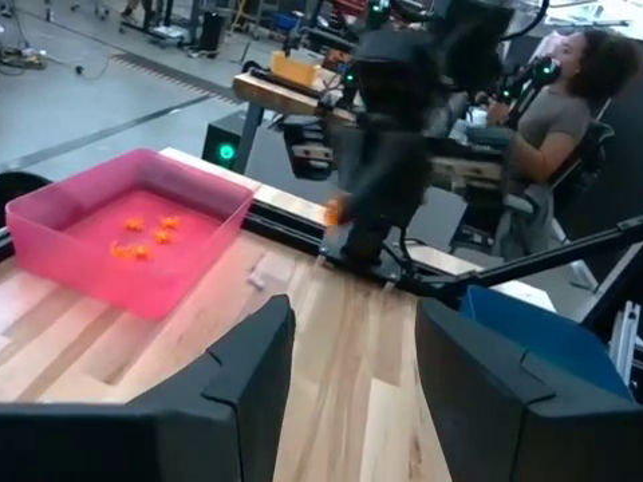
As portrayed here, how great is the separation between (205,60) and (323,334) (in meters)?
5.587

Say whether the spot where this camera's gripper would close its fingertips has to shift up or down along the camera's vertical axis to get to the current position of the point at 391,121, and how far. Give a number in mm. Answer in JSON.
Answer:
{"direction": "up", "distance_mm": 111}

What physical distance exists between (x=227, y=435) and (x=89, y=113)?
11.778 feet

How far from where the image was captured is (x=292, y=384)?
43.2cm

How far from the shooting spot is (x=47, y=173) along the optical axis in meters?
2.252

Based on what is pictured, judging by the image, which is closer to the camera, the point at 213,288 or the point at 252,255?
the point at 213,288

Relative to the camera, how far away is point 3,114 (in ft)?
8.723

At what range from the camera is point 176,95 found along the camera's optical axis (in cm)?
398.3

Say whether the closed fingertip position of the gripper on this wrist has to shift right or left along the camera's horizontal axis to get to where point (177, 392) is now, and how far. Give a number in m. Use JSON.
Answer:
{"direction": "left", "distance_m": 0.029}

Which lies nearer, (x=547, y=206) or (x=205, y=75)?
(x=547, y=206)

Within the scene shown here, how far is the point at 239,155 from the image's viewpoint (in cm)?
168.4

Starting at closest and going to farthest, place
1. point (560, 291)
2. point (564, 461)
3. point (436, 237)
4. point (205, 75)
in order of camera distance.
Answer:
point (564, 461)
point (436, 237)
point (560, 291)
point (205, 75)

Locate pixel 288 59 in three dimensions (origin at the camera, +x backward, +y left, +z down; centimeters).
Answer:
(-189.3, 14.4, -79.1)

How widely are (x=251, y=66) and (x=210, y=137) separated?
49.6 centimetres

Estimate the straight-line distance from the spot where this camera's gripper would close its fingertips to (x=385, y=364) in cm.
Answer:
41.5

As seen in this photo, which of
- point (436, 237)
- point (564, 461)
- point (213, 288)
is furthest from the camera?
point (436, 237)

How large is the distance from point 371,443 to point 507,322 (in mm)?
300

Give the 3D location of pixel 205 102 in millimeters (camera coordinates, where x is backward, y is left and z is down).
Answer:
(-4099, 1098, -1311)

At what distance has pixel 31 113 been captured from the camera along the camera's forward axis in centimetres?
279.6

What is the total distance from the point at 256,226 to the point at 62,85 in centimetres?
354.1

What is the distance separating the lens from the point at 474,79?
13.68 inches

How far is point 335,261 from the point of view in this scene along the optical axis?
643 mm

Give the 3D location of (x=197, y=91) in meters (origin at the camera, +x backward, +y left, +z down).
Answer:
(-4.309, 1.235, -1.486)

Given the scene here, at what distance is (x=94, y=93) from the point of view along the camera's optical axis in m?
3.445

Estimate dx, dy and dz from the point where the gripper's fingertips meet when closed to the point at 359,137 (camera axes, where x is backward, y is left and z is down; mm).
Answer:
(-218, -19, -98)

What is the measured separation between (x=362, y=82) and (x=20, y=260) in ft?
1.259

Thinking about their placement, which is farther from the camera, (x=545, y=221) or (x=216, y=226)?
(x=545, y=221)
